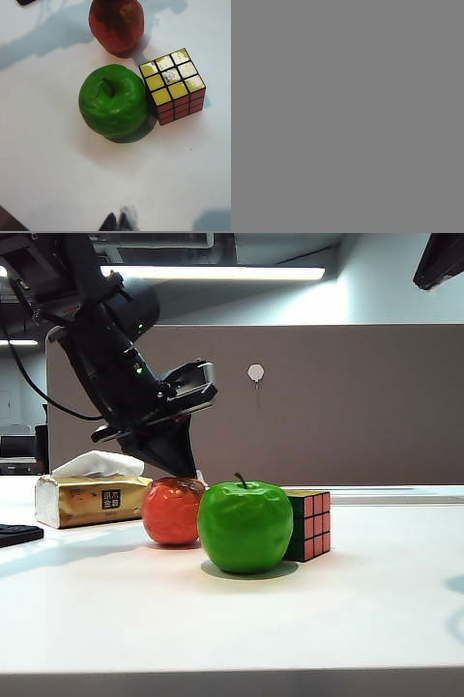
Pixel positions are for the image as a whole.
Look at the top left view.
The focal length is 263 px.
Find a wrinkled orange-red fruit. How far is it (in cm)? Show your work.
Location: (115, 23)
Endpoints: (89, 24), (144, 28)
Size in the image = √((144 - 89)² + (28 - 24)²) = 55 px
True size ≈ 7.1 cm
Depth = focal length × true size / size in the image = 263 × 7.1 / 55 = 34.0 cm
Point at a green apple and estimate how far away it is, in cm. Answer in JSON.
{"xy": [112, 100], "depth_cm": 27.6}
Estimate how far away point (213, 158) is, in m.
0.304
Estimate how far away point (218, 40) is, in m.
0.363
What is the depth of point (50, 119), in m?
0.350
